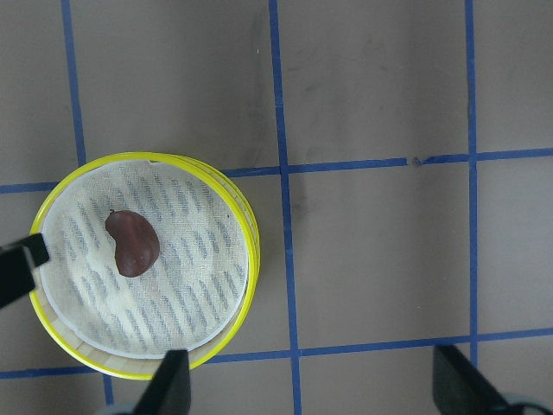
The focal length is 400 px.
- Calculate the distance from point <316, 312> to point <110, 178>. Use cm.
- 29.8 centimeters.
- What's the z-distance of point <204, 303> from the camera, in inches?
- 16.7 inches.
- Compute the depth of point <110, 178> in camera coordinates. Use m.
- 0.401 meters.
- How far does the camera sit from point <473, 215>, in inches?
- 20.1 inches.
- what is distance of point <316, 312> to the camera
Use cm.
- 51.8 centimeters.
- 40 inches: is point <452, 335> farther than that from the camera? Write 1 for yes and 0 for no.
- 0
